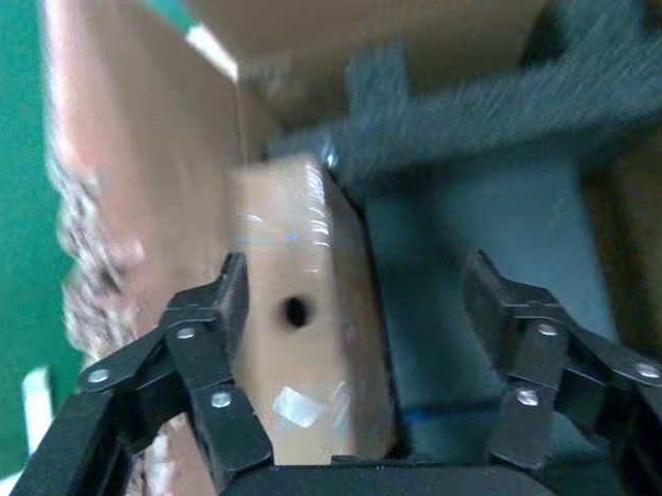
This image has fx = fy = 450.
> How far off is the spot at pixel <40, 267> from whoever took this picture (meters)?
Around 0.378 m.
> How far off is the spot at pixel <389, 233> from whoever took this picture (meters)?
Around 0.316 m.
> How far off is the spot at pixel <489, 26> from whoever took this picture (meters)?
Around 0.251 m.
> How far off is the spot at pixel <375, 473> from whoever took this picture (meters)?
Around 0.071 m.
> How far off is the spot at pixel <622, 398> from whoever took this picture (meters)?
Around 0.099 m.
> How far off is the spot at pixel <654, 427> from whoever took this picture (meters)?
Around 0.088 m.
